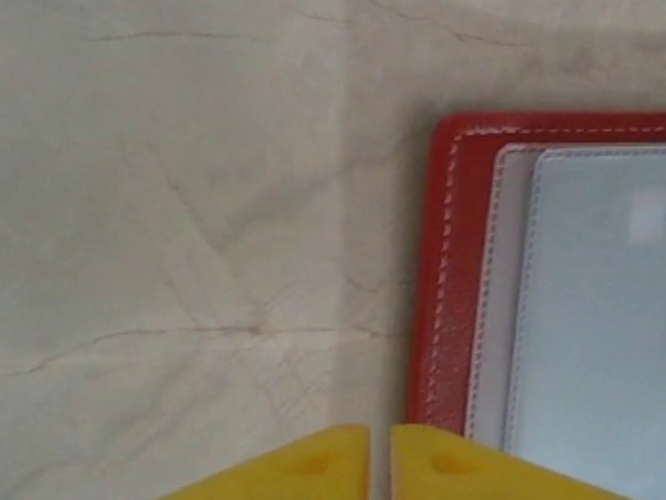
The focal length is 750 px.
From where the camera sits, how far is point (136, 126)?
118 mm

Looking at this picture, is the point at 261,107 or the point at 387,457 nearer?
the point at 261,107

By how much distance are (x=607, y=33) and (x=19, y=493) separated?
0.133 metres

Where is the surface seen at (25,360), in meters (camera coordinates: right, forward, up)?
(-0.050, 0.126, -0.018)

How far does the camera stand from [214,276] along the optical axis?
0.427ft

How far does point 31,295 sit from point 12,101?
0.031m

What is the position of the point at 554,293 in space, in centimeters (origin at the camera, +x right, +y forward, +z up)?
(4.2, 14.0, -0.8)

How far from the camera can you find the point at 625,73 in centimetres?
13.9

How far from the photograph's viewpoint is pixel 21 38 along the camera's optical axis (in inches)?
4.33

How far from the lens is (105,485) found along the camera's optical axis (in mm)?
138

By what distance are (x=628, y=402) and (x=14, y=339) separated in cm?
11.7

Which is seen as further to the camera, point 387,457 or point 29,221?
point 387,457

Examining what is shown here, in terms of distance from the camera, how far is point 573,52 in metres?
0.134

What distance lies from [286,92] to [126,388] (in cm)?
5.8

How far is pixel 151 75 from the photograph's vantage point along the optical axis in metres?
0.116

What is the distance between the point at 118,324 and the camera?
0.422 feet

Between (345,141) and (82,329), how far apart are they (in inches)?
2.11

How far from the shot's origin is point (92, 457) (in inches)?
5.32

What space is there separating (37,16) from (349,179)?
0.183 ft

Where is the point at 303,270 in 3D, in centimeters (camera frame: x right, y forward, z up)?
(-0.5, 13.4, -0.3)

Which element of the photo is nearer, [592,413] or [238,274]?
[238,274]
